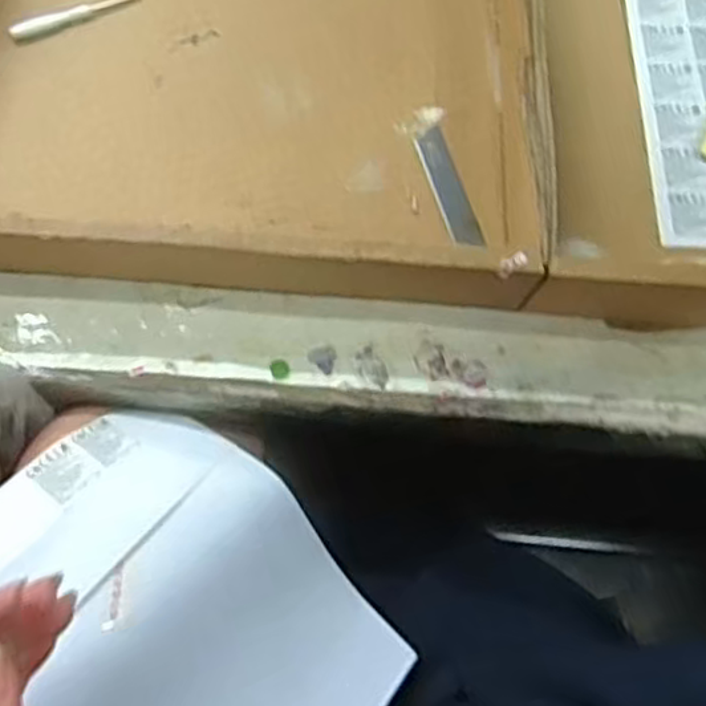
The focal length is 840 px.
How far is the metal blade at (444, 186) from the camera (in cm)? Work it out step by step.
Edge pixels: (425, 128), (472, 247)
Physical span ≈ 7.4 cm
Span in the image = √((472 - 425)² + (247 - 128)²) = 128 px
Distance from the camera = focal length × physical span / span in the image = 840 × 7.4 / 128 = 48.6 cm
